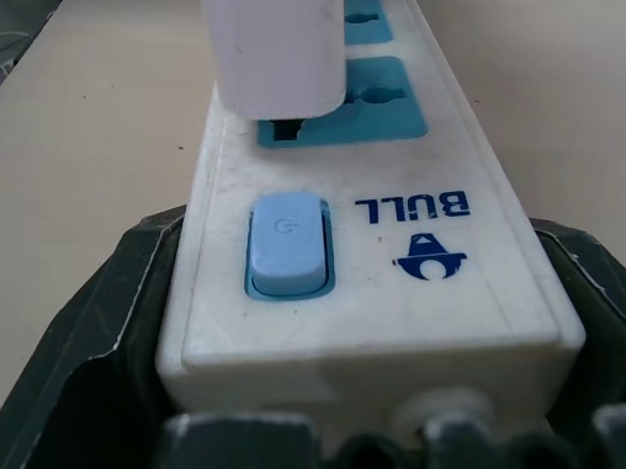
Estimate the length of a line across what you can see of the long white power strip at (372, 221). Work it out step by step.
True size ≈ 5.9 cm
Opposite edges: (163, 329), (495, 158)
Apparent size = √((495 − 163)² + (329 − 158)²) = 373 px
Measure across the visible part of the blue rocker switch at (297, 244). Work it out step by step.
True size ≈ 1.1 cm
Opposite edges: (249, 244), (324, 244)
Apparent size = 324 − 249 = 75 px
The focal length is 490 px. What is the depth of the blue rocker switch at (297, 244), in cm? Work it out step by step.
Distance from the camera = focal length × true size ÷ apparent size = 490 × 1.1 ÷ 75 = 7.2 cm
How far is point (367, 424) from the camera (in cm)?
6.7
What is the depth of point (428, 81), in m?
0.104
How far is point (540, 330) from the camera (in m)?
0.061
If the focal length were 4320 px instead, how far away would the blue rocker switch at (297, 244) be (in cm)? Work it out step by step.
Distance from the camera = focal length × true size ÷ apparent size = 4320 × 1.1 ÷ 75 = 63.4 cm
